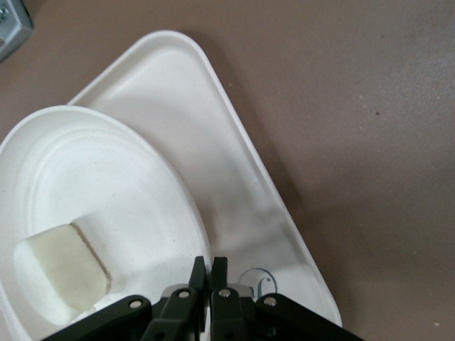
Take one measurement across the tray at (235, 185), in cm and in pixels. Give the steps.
Physical span ≈ 19.6 cm
Edge pixels: (118, 58), (330, 293)
Apparent span = √((330 − 118)² + (293 − 58)²) = 316 px
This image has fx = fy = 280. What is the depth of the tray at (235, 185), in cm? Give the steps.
Distance from the camera = focal length × physical span ÷ apparent span = 280 × 19.6 ÷ 316 = 17.4 cm
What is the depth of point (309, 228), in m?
0.16
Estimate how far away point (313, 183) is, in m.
0.15
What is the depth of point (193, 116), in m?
0.18
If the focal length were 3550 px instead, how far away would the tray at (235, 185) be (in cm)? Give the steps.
Distance from the camera = focal length × physical span ÷ apparent span = 3550 × 19.6 ÷ 316 = 220.2 cm
